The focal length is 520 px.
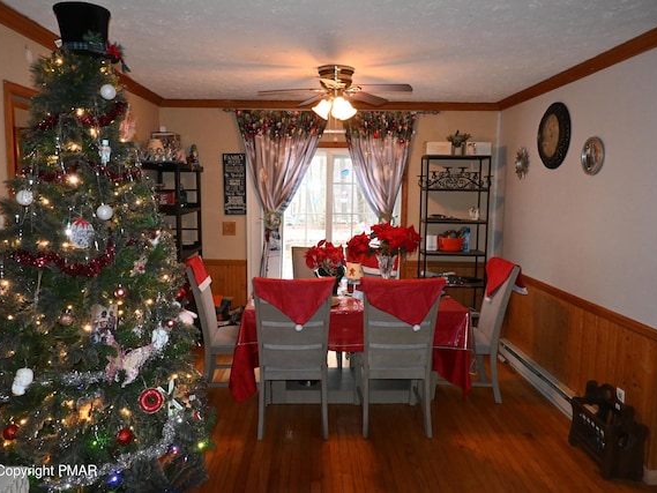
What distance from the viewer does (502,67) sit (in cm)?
388

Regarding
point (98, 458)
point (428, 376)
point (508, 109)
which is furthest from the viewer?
point (508, 109)

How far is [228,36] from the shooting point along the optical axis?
3.07 m

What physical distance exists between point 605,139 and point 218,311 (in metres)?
3.72

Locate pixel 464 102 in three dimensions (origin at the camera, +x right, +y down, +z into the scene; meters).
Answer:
(1.39, -1.48, 5.41)

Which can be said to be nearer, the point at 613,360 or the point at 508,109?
the point at 613,360

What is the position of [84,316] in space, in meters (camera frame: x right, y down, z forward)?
(-0.96, 0.28, 2.05)

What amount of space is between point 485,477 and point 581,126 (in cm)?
256

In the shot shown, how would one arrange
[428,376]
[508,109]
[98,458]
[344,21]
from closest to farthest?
[98,458]
[344,21]
[428,376]
[508,109]

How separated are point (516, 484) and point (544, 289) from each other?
190 cm

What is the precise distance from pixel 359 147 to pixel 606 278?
2.79 m

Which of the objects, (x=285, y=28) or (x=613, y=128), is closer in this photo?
(x=285, y=28)

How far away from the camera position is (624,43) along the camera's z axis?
323 cm

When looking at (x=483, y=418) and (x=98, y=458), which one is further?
(x=483, y=418)

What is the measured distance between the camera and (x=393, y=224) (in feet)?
18.6

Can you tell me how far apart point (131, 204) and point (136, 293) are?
374 millimetres

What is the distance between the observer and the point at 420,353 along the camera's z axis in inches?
133

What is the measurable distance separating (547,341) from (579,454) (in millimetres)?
1202

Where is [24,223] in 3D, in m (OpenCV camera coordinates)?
(-1.19, -0.09, 2.04)

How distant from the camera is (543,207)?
4520 mm

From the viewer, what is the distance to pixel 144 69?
399 cm

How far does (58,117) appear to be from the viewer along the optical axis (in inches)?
80.7

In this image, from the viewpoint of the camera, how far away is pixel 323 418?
11.2 ft
